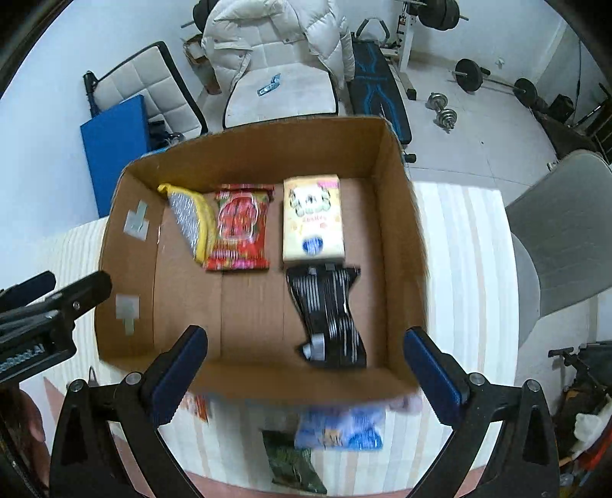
### Counting pixel columns from the left edge, does the red-orange packet at (197, 408) sit in a higher-numbered column than the black packet at (329, 314)?
no

### If one person said the blue packet at (340, 429) is left of the red snack packet at (239, 230) and another said the red snack packet at (239, 230) is left of the blue packet at (340, 429), which claim would be right, the second claim or the first claim?
the second claim

### Seen from the camera, does reaching the cream tissue pack from its left put the hand between the red-orange packet at (197, 408) and the cream tissue pack?
yes

### From the camera's spot, on which side of the red snack packet at (239, 230) should I tell someone to look for the blue packet at (340, 429), right or left?
right

### To move the open cardboard box at (398, 215) farther from the frame's centre, would a left or right pan of the camera help?
left

### Laying a cloth over one half of the frame, right or left, which half leaves the part of the open cardboard box at (398, 215) covered?
right

